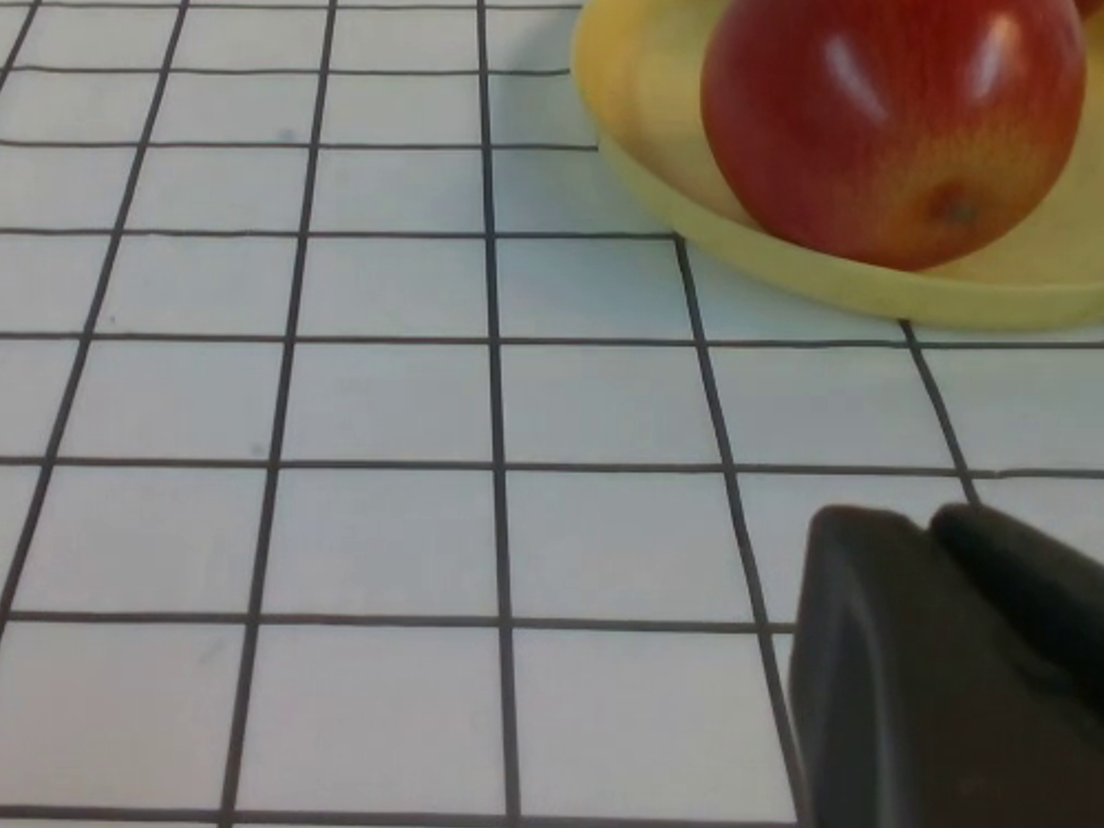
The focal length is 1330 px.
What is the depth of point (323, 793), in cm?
22.7
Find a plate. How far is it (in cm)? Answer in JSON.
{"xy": [641, 29], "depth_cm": 39.7}
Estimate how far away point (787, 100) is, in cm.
28.8
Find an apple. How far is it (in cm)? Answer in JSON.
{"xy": [893, 87], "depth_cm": 27.4}
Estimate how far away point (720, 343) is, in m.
0.307
